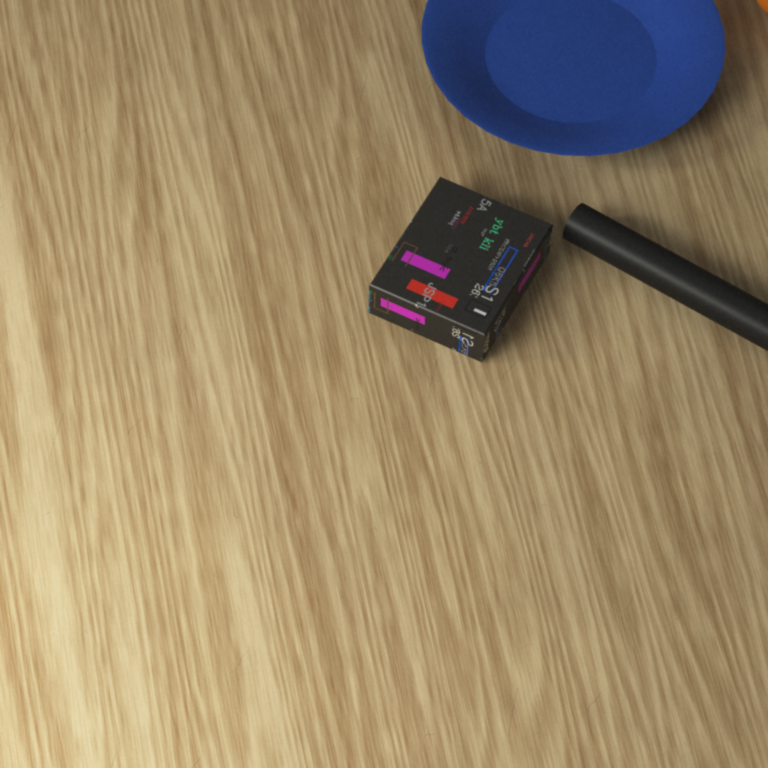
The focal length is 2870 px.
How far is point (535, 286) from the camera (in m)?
1.73
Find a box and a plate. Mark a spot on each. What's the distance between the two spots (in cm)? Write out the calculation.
Box: at (460, 269), depth ≈ 170.3 cm
Plate: at (575, 68), depth ≈ 182.4 cm
Offset in the image plane ≈ 15.3 cm
Depth offset = 182.4 - 170.3 = 12.1 cm
Total distance = √(offset in the image plane² + depth offset²) = √(15.3² + 12.1²) = 19.5 cm
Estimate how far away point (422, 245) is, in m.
1.71
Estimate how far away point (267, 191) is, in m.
1.77
